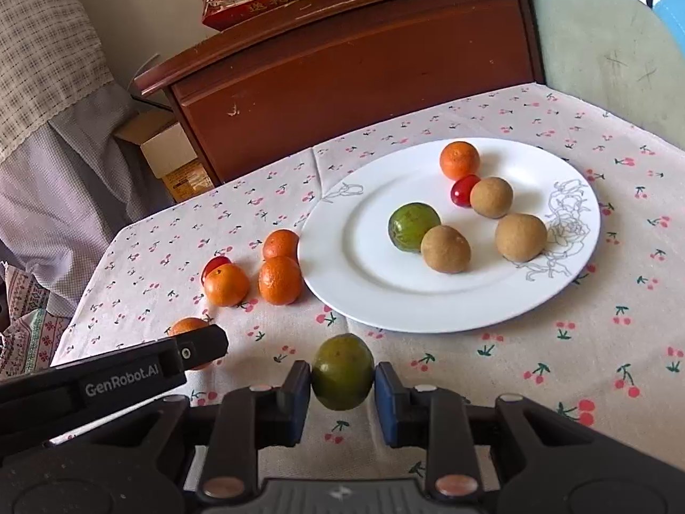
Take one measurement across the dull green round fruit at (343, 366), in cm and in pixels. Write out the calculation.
Physical size ≈ 2.8 cm
Edges: (343, 334), (343, 411)
Apparent size = 411 - 334 = 77 px
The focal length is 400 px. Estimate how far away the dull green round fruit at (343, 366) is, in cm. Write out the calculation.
Distance from the camera = focal length * physical size / apparent size = 400 * 2.8 / 77 = 14.5 cm
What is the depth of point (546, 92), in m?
0.367
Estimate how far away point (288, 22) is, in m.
0.353
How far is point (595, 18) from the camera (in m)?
0.252
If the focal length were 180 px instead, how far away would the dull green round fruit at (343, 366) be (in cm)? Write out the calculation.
Distance from the camera = focal length * physical size / apparent size = 180 * 2.8 / 77 = 6.5 cm
